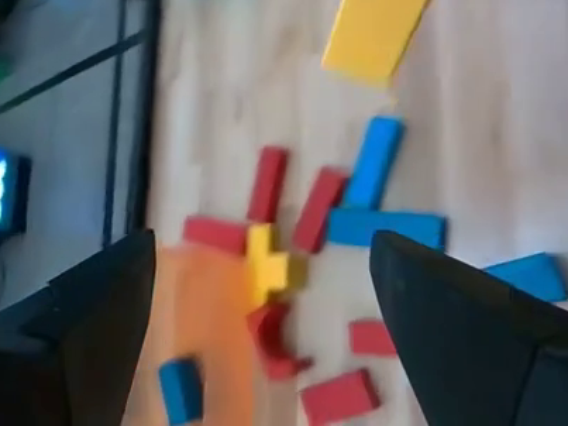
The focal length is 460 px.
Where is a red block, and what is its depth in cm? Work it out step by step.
Location: (326, 192)
Opposite edges: (303, 250), (333, 169)
Size in the image = sqrt((333 - 303)**2 + (250 - 169)**2) = 86 px
Actual size ~ 7.6 cm
Depth = focal length * actual size / size in the image = 460 * 7.6 / 86 = 40.7 cm
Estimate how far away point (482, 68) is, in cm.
34.7
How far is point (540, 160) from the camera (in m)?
0.31
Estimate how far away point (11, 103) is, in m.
3.17
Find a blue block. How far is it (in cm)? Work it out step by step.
Location: (364, 193)
Opposite edges: (360, 206), (387, 117)
Size in the image = sqrt((387 - 360)**2 + (206 - 117)**2) = 93 px
Actual size ~ 7.7 cm
Depth = focal length * actual size / size in the image = 460 * 7.7 / 93 = 38.1 cm
